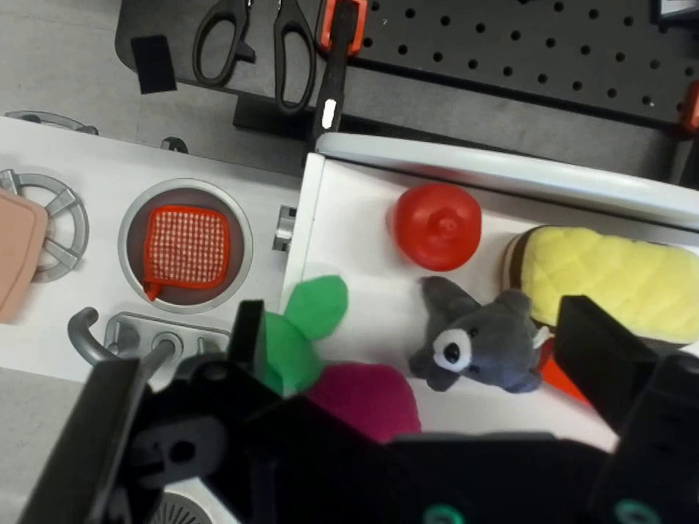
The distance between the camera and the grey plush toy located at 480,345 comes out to 9.1 inches.
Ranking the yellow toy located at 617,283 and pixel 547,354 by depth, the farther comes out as pixel 547,354.
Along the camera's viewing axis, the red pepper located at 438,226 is 9.1 inches out.
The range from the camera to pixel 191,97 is 42.1 inches.
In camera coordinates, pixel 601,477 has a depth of 3.1 inches.
